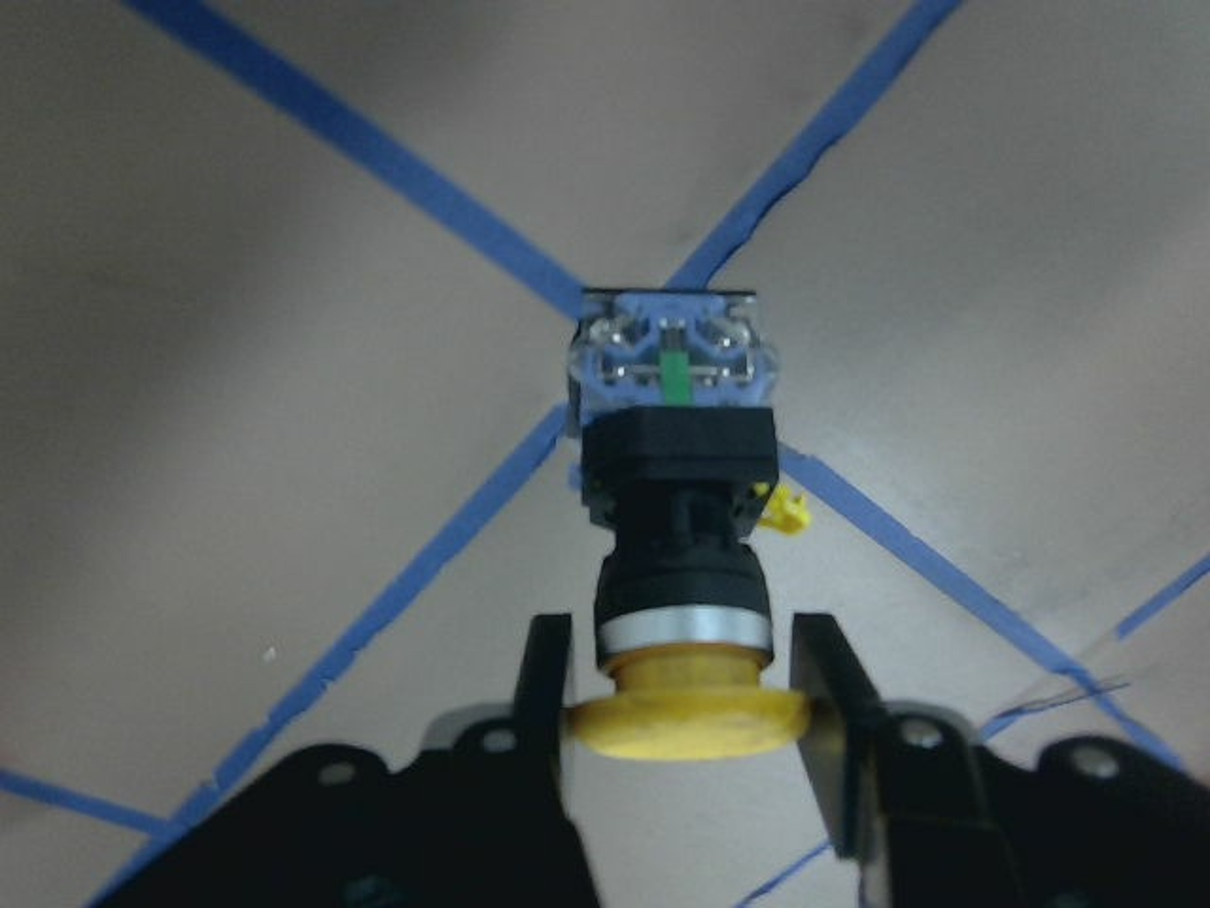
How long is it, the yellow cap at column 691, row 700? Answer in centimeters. 3.2
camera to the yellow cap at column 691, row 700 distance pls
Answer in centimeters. 13.0
